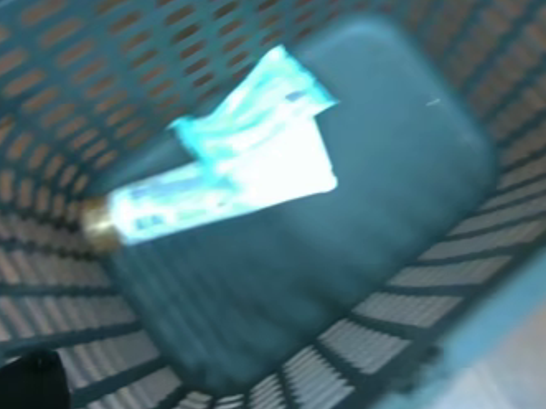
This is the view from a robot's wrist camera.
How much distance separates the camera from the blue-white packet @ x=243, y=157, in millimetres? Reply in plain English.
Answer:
Along the camera's viewing axis, the blue-white packet @ x=243, y=157 is 480mm out.
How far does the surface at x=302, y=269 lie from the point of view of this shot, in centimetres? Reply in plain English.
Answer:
The distance from the camera to the surface at x=302, y=269 is 48.2cm.
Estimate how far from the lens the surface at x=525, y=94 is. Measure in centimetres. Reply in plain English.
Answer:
Looking through the camera, the surface at x=525, y=94 is about 41.6cm away.
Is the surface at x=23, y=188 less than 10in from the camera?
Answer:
nope
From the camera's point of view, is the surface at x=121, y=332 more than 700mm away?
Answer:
nope
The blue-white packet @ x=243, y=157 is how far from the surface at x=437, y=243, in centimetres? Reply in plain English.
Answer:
The estimated distance from the blue-white packet @ x=243, y=157 to the surface at x=437, y=243 is 18.9cm.
